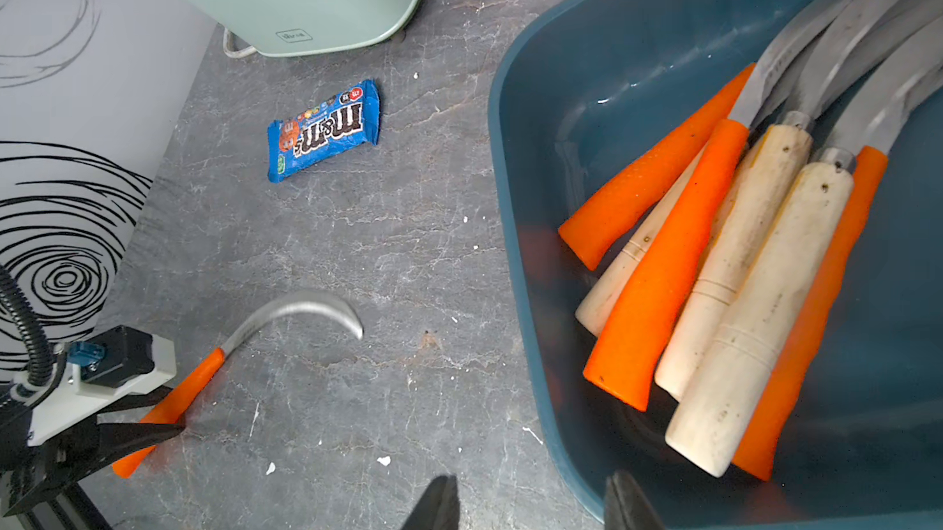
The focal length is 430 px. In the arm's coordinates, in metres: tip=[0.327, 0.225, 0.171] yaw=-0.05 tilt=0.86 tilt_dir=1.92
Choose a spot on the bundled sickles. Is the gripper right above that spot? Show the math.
Bundled sickles: pixel (725, 270)
Spot straight below the gripper: (649, 442)
Error right in the picture ≈ 0.045 m
Error up in the picture ≈ 0.071 m
Picture right, in the arm's axes = (cos(yaw), sin(yaw)) = (cos(-0.05), sin(-0.05)) = (0.999, -0.050)
Picture up, in the arm's axes = (-sin(yaw), cos(yaw)) = (0.050, 0.999)
Move = error right × picture right + error up × picture up = 0.045 × (0.999, -0.050) + 0.071 × (0.050, 0.999) = (0.049, 0.069) m
Goal = tip + move = (0.327, 0.225) + (0.049, 0.069) = (0.376, 0.294) m
Length of the move = √(0.049² + 0.069²) = 0.085 m
Lined up (within 0.02 m)? 0.085 ≥ 0.02, so no
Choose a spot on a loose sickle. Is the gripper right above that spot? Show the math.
Loose sickle: pixel (195, 379)
Spot straight below the gripper: (649, 442)
Error right in the picture ≈ -0.411 m
Error up in the picture ≈ 0.033 m
Picture right, in the arm's axes = (cos(yaw), sin(yaw)) = (cos(-0.05), sin(-0.05)) = (0.999, -0.050)
Picture up, in the arm's axes = (-sin(yaw), cos(yaw)) = (0.050, 0.999)
Move = error right × picture right + error up × picture up = -0.411 × (0.999, -0.050) + 0.033 × (0.050, 0.999) = (-0.409, 0.054) m
Goal = tip + move = (0.327, 0.225) + (-0.409, 0.054) = (-0.082, 0.279) m
Length of the move = √((-0.409)² + 0.054²) = 0.413 m
Lined up (within 0.02 m)? 0.413 ≥ 0.02, so no
